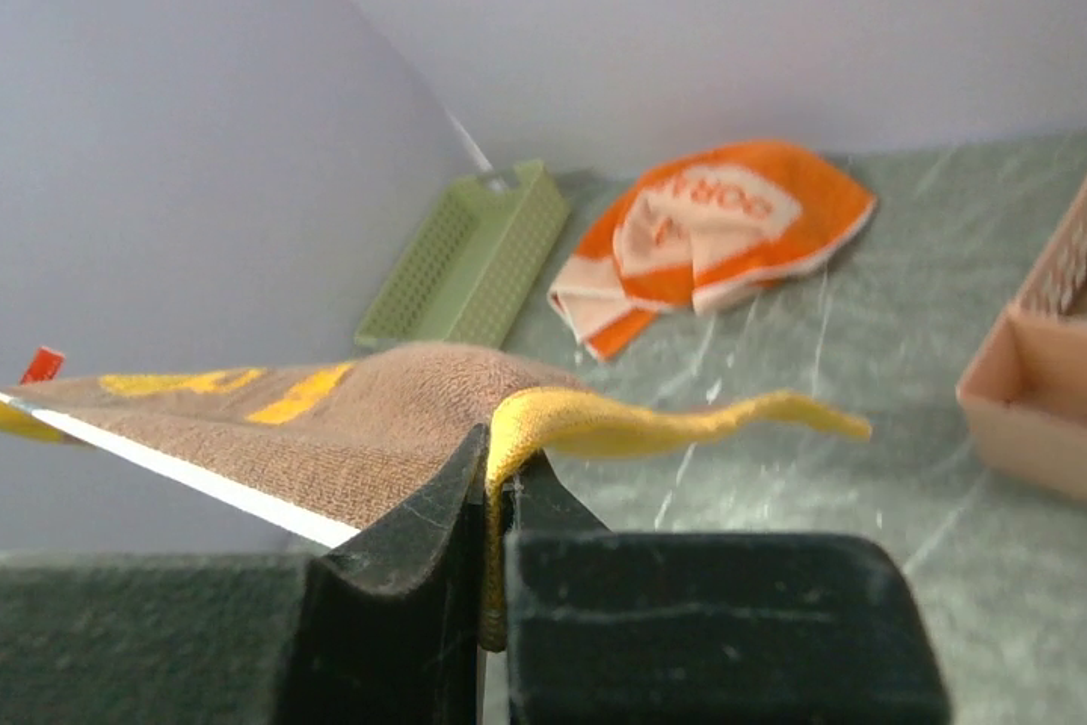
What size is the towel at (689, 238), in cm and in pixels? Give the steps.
Actual size ≈ 34.2 cm
Edges: (548, 298), (843, 174)
Size in the image = √((843 − 548)² + (298 − 174)²) = 320 px
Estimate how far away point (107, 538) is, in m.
0.74
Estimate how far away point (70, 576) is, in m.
0.03
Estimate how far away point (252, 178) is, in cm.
79.5
